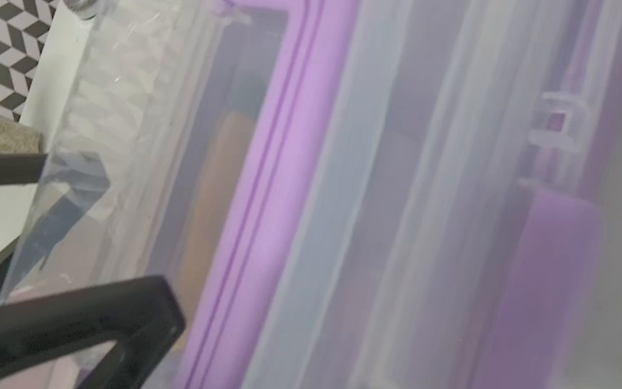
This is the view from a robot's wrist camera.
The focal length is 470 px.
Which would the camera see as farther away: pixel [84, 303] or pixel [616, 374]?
I'd go with pixel [616, 374].
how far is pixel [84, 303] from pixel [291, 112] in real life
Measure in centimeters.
I get 5.8 cm.
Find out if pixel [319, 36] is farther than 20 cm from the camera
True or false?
false
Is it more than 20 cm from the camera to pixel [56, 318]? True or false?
false
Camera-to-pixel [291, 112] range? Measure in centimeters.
It's roughly 9.4 cm from the lens.
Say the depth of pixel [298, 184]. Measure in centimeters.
9.5 cm, roughly.
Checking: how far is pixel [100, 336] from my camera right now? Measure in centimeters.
It's 9.7 cm away.
